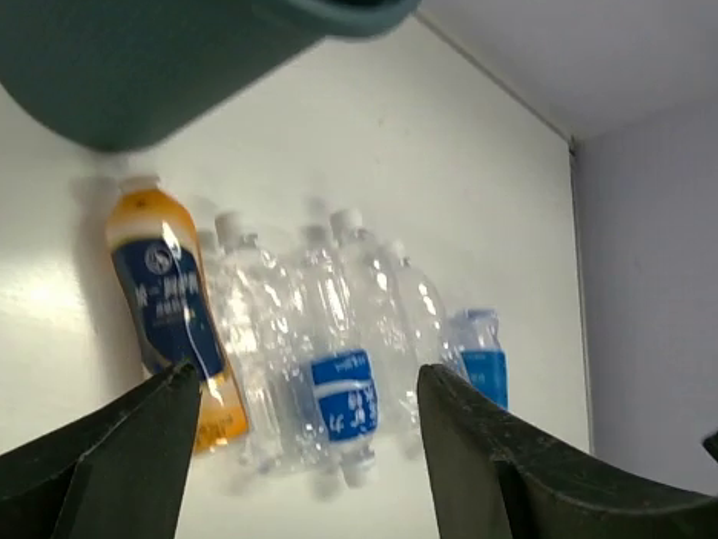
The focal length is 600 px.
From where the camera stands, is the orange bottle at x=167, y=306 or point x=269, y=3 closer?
point x=269, y=3
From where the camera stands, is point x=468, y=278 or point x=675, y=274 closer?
point x=468, y=278
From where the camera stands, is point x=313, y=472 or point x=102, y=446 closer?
point x=102, y=446
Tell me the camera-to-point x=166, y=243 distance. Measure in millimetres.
400 millimetres
